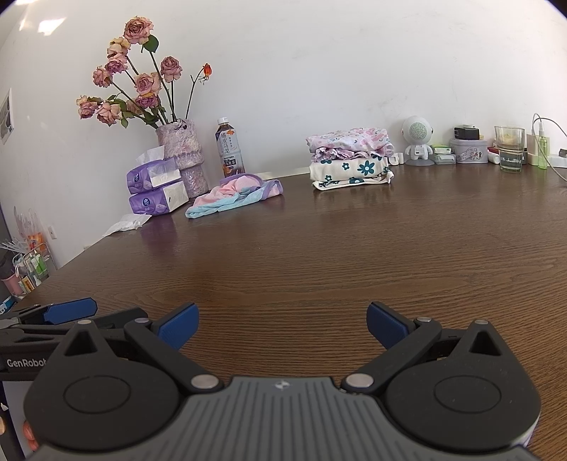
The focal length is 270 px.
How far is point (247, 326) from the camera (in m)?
0.205
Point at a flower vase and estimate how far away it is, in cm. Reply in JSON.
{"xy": [178, 138], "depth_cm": 68.5}
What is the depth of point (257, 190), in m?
0.559
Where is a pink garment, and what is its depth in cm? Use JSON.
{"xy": [237, 184], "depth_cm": 61.7}
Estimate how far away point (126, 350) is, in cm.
7.1
